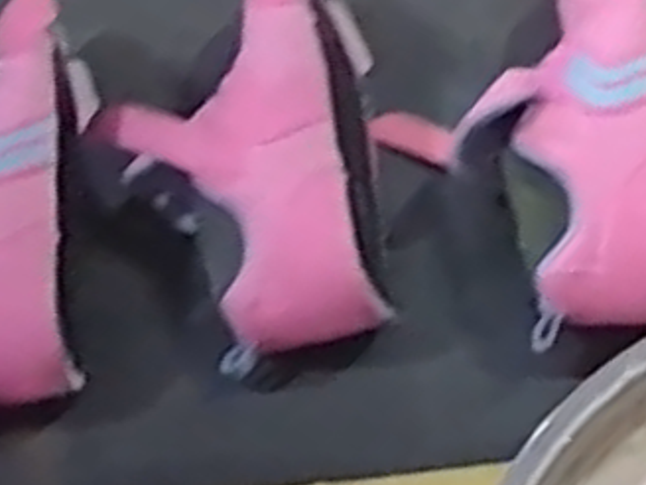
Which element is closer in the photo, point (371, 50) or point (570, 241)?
point (570, 241)

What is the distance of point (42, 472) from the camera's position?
722 millimetres

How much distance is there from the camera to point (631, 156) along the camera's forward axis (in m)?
0.677

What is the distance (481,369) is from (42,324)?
0.755 ft

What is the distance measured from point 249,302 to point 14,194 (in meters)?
0.139

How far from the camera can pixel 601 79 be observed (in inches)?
28.76

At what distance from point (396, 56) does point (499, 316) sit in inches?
8.91

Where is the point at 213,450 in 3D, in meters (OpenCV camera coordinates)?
(-0.058, 0.111, 0.723)

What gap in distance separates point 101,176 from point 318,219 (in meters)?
0.172

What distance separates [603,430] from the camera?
21.91 inches

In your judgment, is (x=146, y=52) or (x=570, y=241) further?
(x=146, y=52)

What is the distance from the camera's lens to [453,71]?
0.857 meters

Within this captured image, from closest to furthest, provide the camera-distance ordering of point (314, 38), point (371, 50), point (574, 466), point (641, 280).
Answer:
point (574, 466)
point (641, 280)
point (314, 38)
point (371, 50)

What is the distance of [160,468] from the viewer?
72.3 centimetres

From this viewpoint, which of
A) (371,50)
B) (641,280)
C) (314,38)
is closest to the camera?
(641,280)

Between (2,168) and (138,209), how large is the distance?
0.310 ft

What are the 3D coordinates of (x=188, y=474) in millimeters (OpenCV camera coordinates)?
(-72, 123, 722)

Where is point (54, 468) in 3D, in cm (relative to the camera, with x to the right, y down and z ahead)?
(-14.2, 11.9, 72.2)

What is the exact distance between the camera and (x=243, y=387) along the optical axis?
2.400 feet

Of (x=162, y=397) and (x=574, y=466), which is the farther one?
(x=162, y=397)

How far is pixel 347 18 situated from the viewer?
0.863 meters

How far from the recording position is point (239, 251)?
736mm

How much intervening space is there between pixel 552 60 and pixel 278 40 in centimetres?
15.7
